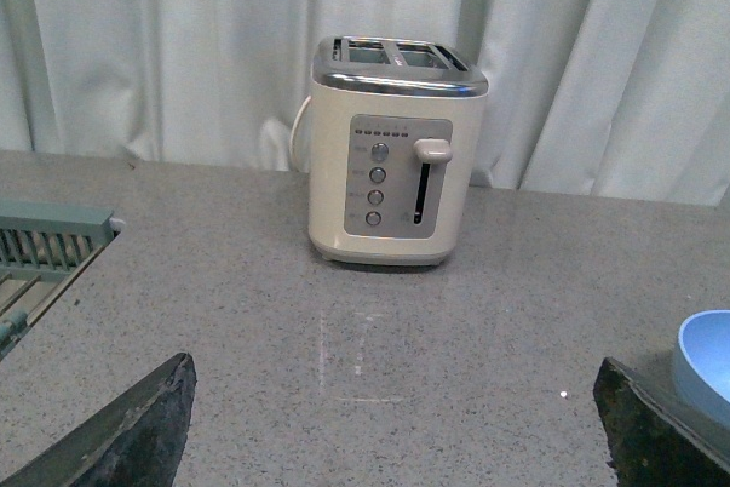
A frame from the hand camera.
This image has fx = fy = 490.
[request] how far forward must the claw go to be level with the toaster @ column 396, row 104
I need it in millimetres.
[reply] 331 mm.
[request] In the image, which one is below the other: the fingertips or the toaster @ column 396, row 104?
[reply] The fingertips.
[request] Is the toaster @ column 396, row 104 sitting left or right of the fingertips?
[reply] Right.
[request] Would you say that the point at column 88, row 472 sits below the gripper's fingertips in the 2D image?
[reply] Yes.
